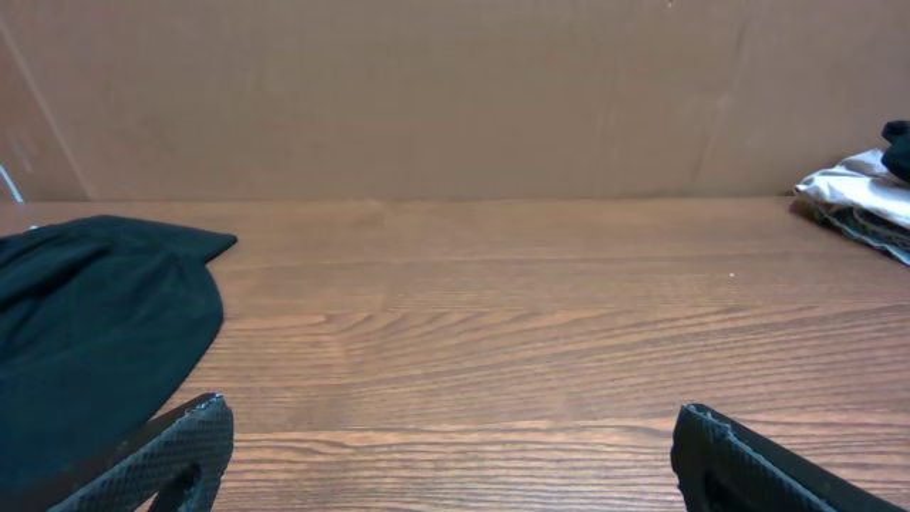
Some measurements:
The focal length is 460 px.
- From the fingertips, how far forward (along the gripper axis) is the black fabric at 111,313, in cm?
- About 23.9 cm.
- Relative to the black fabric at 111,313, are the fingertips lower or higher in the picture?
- Lower.
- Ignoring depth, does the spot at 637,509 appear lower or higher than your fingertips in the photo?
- Lower.
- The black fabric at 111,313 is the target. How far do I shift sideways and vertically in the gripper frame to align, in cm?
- Left by 27.7 cm; down by 13.0 cm.
